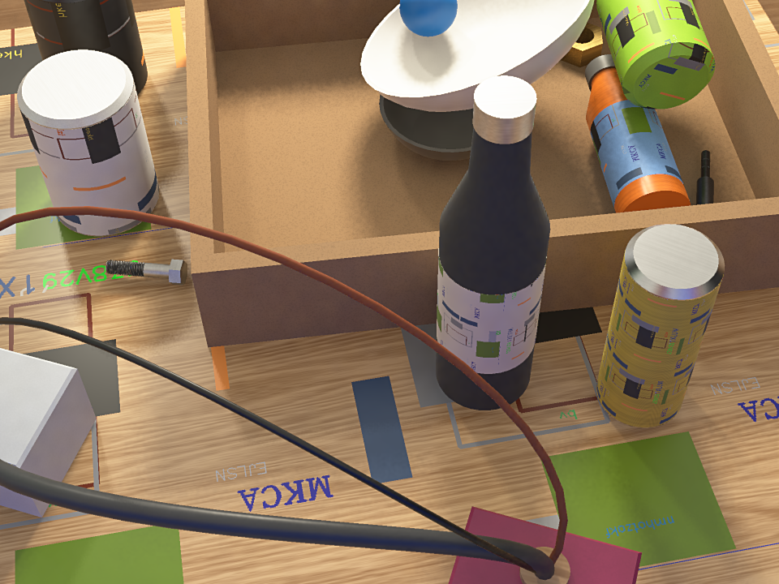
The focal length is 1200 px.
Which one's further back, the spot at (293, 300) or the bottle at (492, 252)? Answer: the spot at (293, 300)
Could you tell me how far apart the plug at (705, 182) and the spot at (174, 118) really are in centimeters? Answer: 39.3 cm
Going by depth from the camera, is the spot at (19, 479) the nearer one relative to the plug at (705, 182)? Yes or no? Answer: yes
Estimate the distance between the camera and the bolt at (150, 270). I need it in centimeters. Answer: 79.9 cm
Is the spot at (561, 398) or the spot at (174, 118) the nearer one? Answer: the spot at (561, 398)
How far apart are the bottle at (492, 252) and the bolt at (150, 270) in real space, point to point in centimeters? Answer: 27.4 cm
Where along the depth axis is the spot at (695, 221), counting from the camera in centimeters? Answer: 73.4 cm
